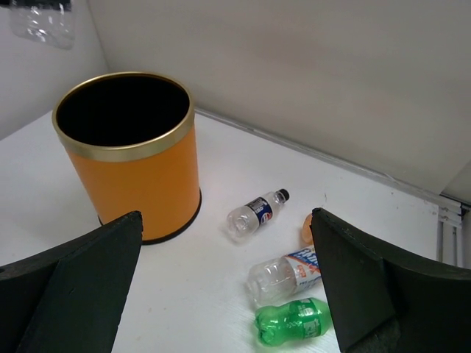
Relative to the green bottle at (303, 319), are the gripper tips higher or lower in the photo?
higher
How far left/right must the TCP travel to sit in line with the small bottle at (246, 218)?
right 2.5 cm
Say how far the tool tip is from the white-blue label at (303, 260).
41.4 cm
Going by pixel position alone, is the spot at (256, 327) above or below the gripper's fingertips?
below
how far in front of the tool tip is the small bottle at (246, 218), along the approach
23.7 cm
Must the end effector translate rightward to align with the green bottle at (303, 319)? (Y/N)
Y
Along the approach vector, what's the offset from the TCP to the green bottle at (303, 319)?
4.3 cm
